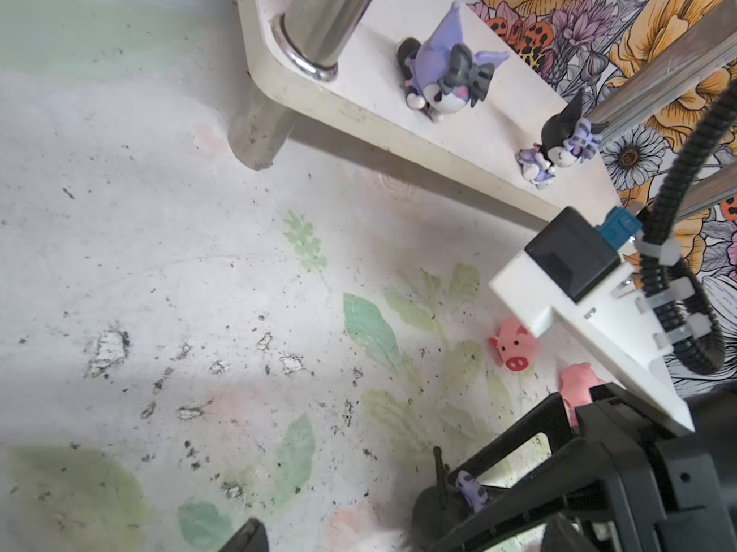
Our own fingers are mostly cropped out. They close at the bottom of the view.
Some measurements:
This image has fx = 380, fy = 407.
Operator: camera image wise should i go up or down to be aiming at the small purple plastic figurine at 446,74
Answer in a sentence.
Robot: In the wrist camera image, pointing straight at the small purple plastic figurine at 446,74 requires the gripper to move up.
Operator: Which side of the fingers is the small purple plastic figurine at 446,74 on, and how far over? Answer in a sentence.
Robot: Compared with the fingertips, the small purple plastic figurine at 446,74 sits off to the side by 0.021 metres to the right.
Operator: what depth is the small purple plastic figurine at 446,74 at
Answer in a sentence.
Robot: The image puts the small purple plastic figurine at 446,74 at a depth of 0.186 metres.
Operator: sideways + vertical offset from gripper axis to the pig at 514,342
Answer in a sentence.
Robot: Aligning the claw with the pig at 514,342 in the gripper frame takes 0.083 metres to the right and 0.052 metres down.
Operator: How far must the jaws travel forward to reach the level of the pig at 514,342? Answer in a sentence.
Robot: Depth-wise, along the approach, the pig at 514,342 lies in front of the fingers by 0.191 metres.
